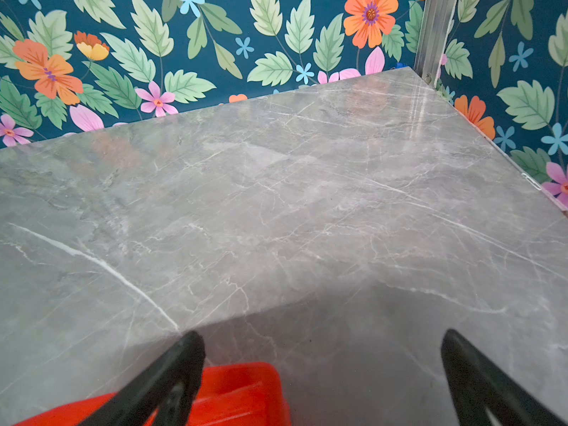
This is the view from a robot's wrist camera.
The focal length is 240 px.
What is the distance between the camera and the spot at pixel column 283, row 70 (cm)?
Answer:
38.7cm, roughly.
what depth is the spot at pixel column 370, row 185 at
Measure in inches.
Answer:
The depth is 9.0in.
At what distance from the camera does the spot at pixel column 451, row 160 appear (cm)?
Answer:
It's 22.5cm away.
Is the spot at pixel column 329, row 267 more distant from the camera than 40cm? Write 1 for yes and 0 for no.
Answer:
0
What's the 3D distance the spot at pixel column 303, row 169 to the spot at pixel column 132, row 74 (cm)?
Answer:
Best guess: 31.8cm.
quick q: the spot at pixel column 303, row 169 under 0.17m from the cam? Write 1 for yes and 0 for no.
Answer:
0
